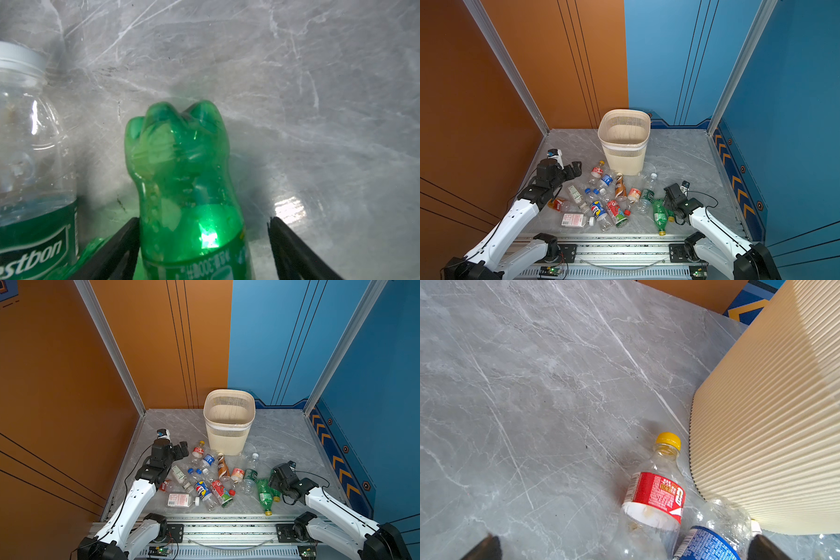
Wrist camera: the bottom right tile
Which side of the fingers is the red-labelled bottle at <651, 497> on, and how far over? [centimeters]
2.7 centimeters right, approximately.
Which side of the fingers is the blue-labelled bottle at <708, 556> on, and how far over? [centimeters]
8.2 centimeters right, approximately.
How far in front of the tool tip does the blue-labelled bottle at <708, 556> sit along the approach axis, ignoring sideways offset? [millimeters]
That'd be 98 millimeters.
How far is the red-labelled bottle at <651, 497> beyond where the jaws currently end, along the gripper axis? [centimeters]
That'd be 12.5 centimeters.
